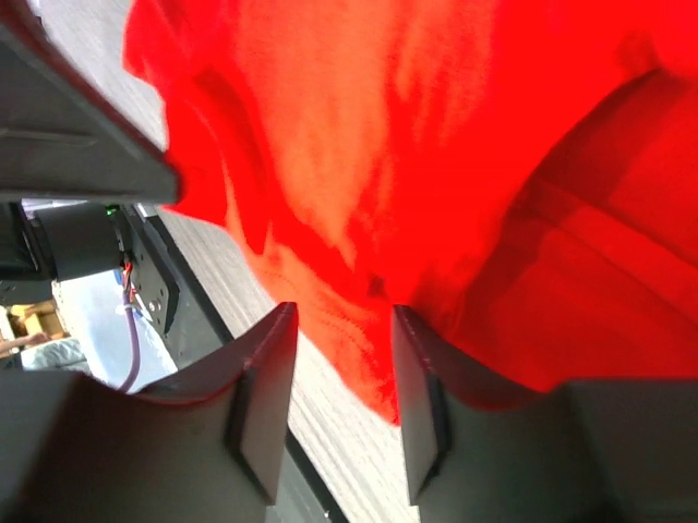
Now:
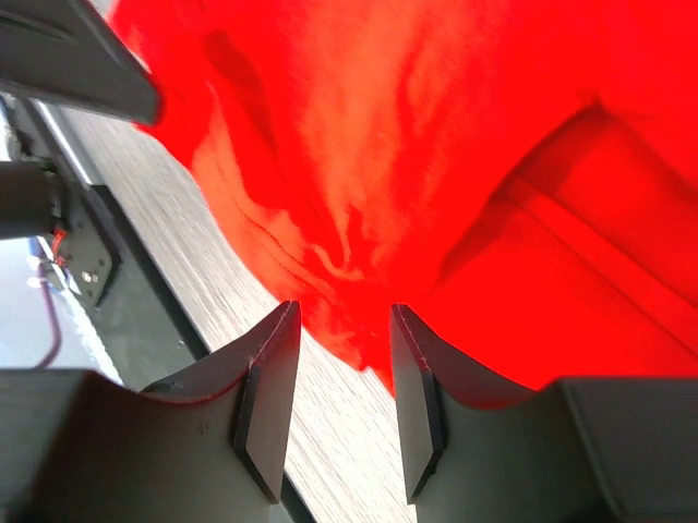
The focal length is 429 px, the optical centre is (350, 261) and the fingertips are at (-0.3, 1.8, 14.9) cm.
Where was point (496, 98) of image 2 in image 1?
[504, 81]
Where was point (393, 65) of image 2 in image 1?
[378, 59]
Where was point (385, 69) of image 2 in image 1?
[371, 64]
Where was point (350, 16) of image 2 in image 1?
[330, 7]
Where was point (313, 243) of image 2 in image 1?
[328, 281]
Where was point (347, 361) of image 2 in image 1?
[381, 414]
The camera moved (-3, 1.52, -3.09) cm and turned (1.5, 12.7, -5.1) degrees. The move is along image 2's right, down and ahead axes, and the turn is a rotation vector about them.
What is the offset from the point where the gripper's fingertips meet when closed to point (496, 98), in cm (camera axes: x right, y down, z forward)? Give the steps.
Same point in image 1: (504, 81)
Lens distortion: small
Corrected for the turn = (504, 81) rotated by (-1.5, -12.7, 5.1) degrees = (416, 113)
Disparity in x = 416 - 496 = -80 px
Pixels from centre = 416 - 350 = 66 px
Depth = (focal length * move right - pixels from centre * move ahead) / disparity = (429 * (-3) - 66 * (-3.09)) / (-80) = (-1287 - (-203.94)) / (-80) = -1083.06 / (-80) = 13.5 cm
Right of the camera = (x - centre x) * depth / focal length = (496 - 350) * 13.5 / 429 = 4.6 cm
Down from the camera = (y - centre y) * depth / focal length = (98 - 261) * 13.5 / 429 = -5.1 cm
From the fingertips = (right, down, depth) - fingertips = (4.6, -5.1, 13.5) - (-0.3, 1.8, 14.9) = (4.9, -6.9, -1.4) cm
Between the fingers? no
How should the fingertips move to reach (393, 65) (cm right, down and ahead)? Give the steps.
Same point in image 1: (378, 59)
Lens distortion: small
Corrected for the turn = (378, 59) rotated by (-1.5, -12.7, 5.1) degrees = (300, 71)
Disparity in x = 300 - 393 = -93 px
Pixels from centre = 300 - 350 = -50 px
Depth = (focal length * move right - pixels from centre * move ahead) / disparity = (429 * (-3) - (-50) * (-3.09)) / (-93) = (-1287 - 154.5) / (-93) = -1441.5 / (-93) = 15.5 cm
Right of the camera = (x - centre x) * depth / focal length = (393 - 350) * 15.5 / 429 = 1.6 cm
Down from the camera = (y - centre y) * depth / focal length = (65 - 261) * 15.5 / 429 = -7.1 cm
From the fingertips = (right, down, depth) - fingertips = (1.6, -7.1, 15.5) - (-0.3, 1.8, 14.9) = (1.9, -8.9, 0.6) cm
Between the fingers? no
